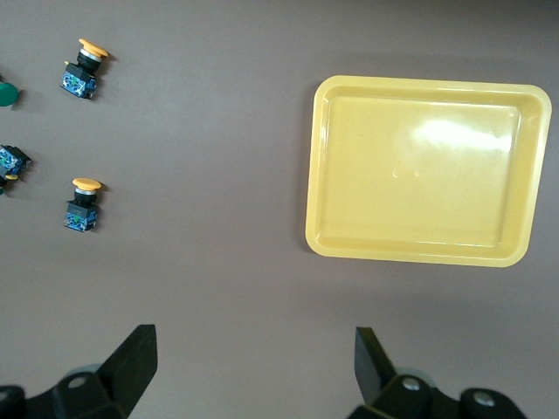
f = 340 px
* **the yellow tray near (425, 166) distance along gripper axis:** 0.361 meters
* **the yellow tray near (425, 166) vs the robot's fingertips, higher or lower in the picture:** higher
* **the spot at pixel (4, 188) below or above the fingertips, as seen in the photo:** above
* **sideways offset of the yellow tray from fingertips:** 0.234 meters right
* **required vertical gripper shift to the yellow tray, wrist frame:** 0.086 meters up
